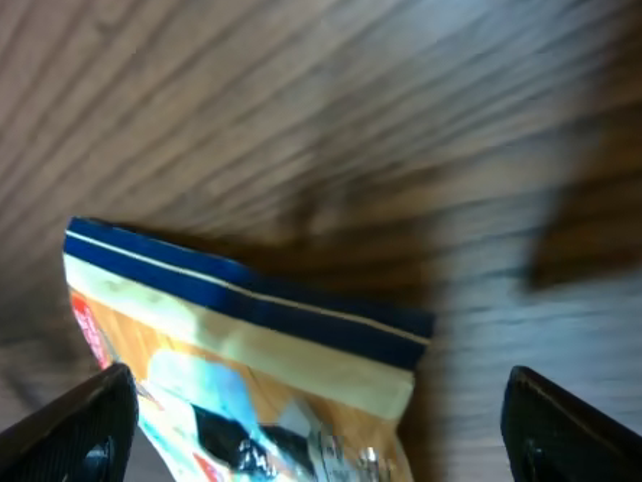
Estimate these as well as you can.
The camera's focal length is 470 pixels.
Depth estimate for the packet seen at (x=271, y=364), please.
~0.104 metres

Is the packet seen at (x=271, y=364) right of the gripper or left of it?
left

